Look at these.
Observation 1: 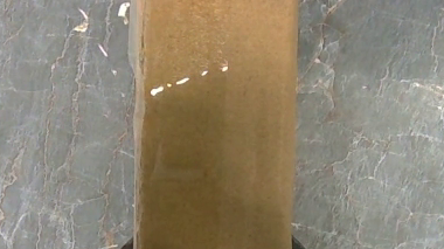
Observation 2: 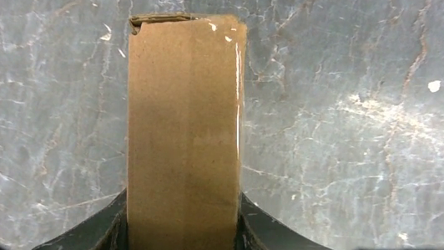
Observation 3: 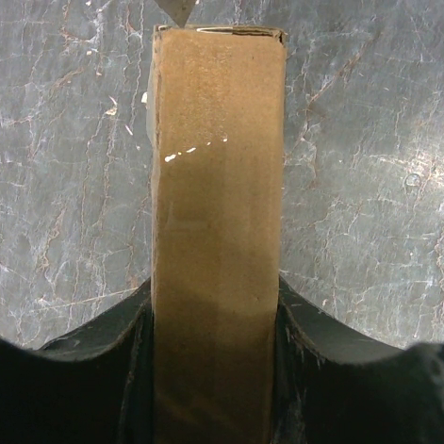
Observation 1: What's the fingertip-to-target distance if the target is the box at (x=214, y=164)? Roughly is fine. Close to 6 centimetres.
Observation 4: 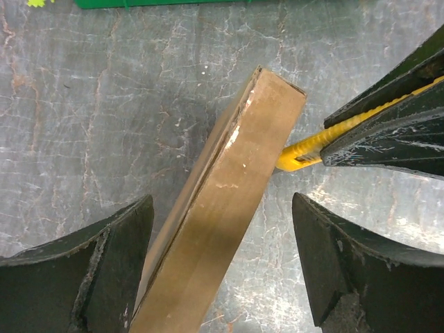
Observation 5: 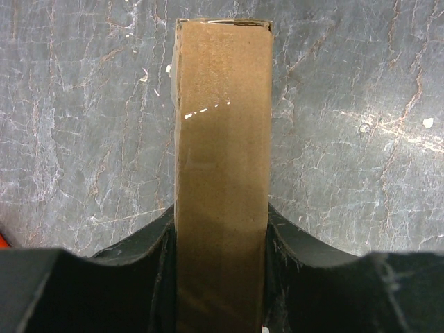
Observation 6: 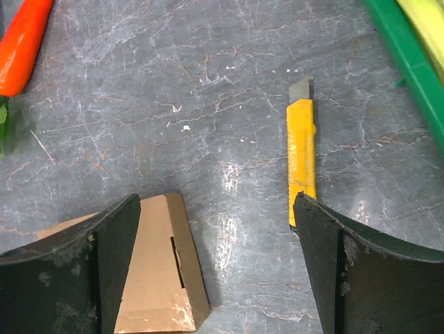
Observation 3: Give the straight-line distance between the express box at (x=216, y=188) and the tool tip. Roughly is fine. About 7 centimetres from the express box at (x=216, y=188).
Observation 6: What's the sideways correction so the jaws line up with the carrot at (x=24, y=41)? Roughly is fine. Estimate: 25 centimetres to the left.
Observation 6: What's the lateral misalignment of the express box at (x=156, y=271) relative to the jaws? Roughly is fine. Something like 6 centimetres to the left.
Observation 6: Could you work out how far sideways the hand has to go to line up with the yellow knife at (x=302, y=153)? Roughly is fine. My estimate is 7 centimetres to the right.
